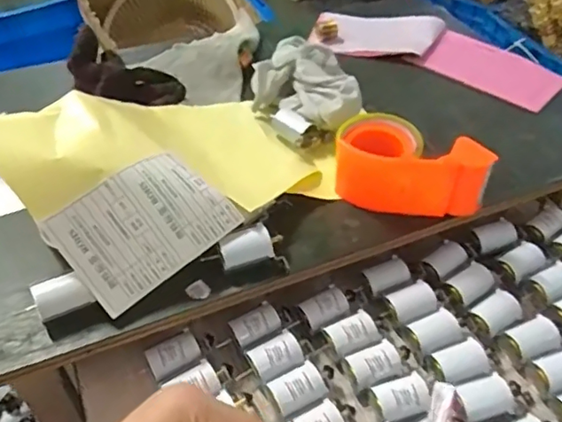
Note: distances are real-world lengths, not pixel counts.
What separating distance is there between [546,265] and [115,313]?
1.471ft

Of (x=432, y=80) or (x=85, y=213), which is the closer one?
(x=85, y=213)

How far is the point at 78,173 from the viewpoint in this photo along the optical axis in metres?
0.472

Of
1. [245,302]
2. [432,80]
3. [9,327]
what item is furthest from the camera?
[432,80]

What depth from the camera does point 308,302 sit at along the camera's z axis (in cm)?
55.7

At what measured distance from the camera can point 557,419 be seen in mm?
488

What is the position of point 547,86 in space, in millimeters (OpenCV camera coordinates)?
(363, -170, 753)

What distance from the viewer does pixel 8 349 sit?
0.457 m

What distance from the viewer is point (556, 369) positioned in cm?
51.1

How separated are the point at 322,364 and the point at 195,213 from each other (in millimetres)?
190

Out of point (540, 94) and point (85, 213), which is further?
point (540, 94)

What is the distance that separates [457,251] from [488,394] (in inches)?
6.54

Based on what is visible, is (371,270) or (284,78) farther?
(284,78)

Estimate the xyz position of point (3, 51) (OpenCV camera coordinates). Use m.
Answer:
(-0.552, -0.316, 1.096)

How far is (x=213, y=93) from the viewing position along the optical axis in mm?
718

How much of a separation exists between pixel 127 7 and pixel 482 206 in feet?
2.804

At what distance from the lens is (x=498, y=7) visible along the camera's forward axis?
1695 mm

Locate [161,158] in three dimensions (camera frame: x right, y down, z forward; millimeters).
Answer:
(-110, -49, 511)

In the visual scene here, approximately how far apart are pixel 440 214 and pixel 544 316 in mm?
143

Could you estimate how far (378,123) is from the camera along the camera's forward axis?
0.587 m

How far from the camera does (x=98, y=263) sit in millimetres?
476

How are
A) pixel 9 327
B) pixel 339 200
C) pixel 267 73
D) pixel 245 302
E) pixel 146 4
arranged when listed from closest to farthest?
pixel 9 327 < pixel 245 302 < pixel 339 200 < pixel 267 73 < pixel 146 4

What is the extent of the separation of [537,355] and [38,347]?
45.0cm
